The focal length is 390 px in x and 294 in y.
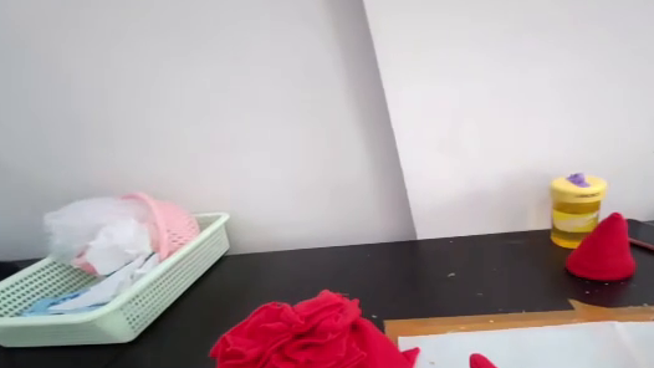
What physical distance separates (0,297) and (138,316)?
0.25 m

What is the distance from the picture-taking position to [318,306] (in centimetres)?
40.7

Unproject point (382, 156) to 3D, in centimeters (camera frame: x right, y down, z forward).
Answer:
(9.6, -6.1, 66.2)

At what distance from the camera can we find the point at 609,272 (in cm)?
46.9

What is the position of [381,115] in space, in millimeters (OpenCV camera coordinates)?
(91, -142, 633)

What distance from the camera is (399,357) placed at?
41.0 centimetres

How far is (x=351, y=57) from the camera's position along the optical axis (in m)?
0.61

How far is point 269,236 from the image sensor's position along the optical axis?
2.639 ft

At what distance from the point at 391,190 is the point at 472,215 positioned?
15.9 centimetres

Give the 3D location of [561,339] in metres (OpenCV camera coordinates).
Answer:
(0.273, 0.240, 0.391)

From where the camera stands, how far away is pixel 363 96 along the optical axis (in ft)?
2.06

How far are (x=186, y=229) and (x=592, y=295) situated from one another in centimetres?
67.1

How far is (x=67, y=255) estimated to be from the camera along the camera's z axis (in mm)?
796

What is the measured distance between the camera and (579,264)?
50.1cm

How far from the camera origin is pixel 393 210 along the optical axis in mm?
704
